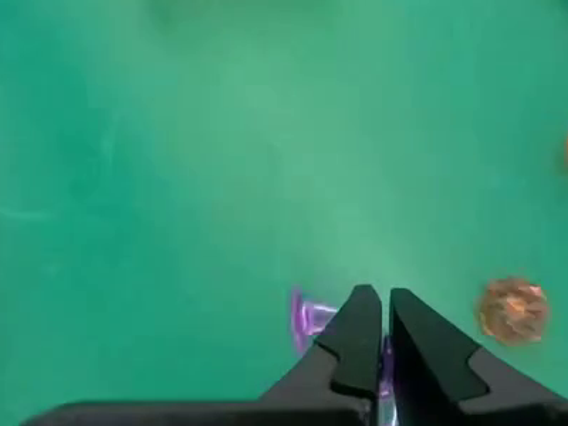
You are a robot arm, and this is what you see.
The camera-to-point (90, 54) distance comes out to 225 mm.
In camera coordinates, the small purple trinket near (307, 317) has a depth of 166 mm.
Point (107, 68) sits 221 mm from the camera.
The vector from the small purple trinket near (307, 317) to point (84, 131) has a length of 127 mm.
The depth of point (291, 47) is 210 mm.
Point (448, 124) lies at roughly 184 mm from the camera.
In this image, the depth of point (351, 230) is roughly 175 mm.
